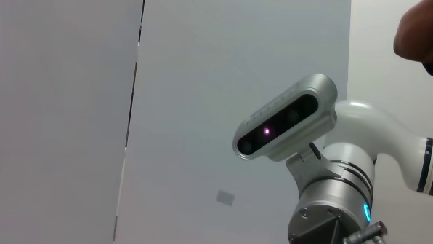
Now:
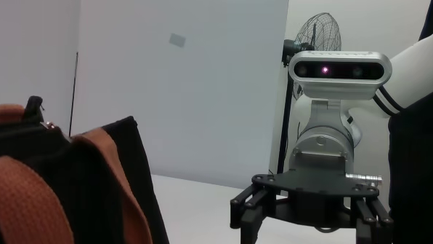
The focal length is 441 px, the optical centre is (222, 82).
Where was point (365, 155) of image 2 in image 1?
out of view
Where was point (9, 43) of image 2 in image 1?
[53, 221]
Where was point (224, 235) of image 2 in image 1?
out of view
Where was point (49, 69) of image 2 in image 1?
[89, 239]
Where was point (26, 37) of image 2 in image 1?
[70, 210]
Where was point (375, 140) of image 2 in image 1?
out of view
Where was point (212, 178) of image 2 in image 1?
out of view
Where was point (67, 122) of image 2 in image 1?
out of view
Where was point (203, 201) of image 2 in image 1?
out of view
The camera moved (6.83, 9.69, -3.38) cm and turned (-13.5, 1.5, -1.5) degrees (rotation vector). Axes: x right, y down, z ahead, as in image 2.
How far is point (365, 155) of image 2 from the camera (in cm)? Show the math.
Same point in image 1: out of view, so can't triangulate
Estimated depth ~ 202.8 cm
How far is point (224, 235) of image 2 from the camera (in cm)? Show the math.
Same point in image 1: out of view, so can't triangulate
Estimated depth ~ 62.4 cm
